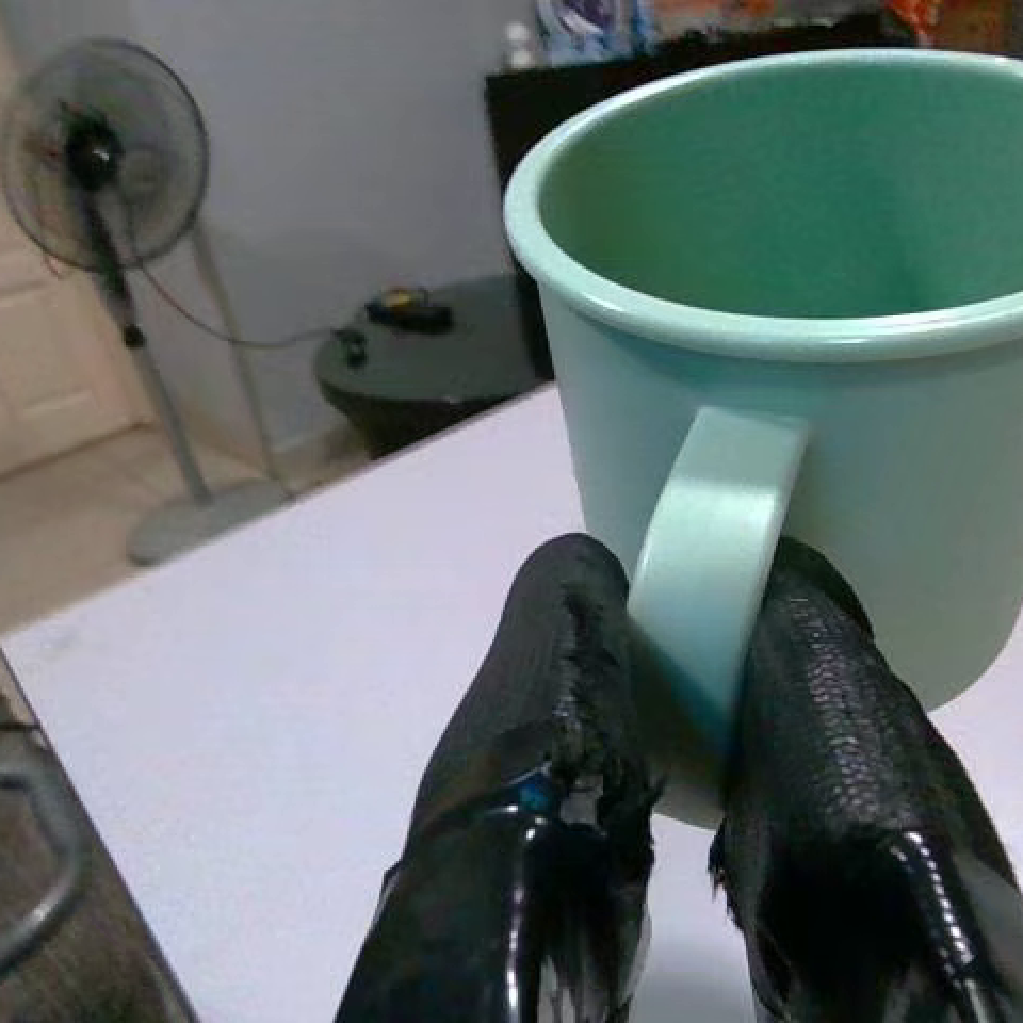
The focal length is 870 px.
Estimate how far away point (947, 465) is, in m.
0.091
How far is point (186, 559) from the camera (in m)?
0.456
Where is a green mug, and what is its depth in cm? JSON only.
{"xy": [857, 365], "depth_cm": 8.1}
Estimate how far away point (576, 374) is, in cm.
10.6
